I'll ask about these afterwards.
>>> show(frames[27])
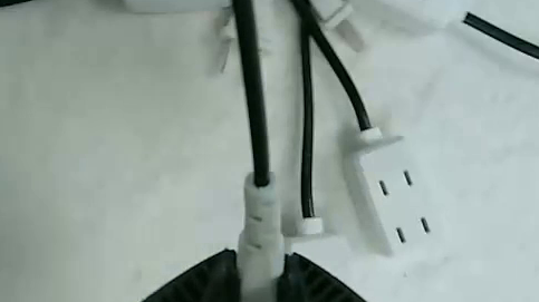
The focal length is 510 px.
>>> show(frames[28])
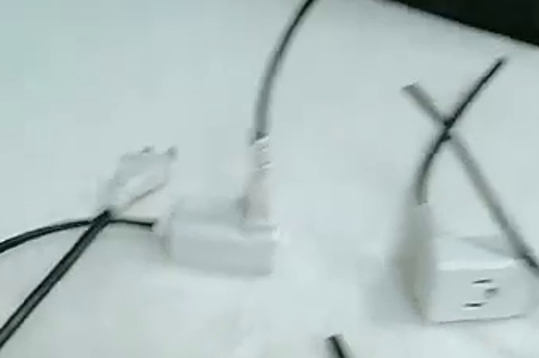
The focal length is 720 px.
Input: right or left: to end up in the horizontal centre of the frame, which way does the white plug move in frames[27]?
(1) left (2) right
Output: (1) left
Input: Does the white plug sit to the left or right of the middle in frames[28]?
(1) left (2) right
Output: (1) left
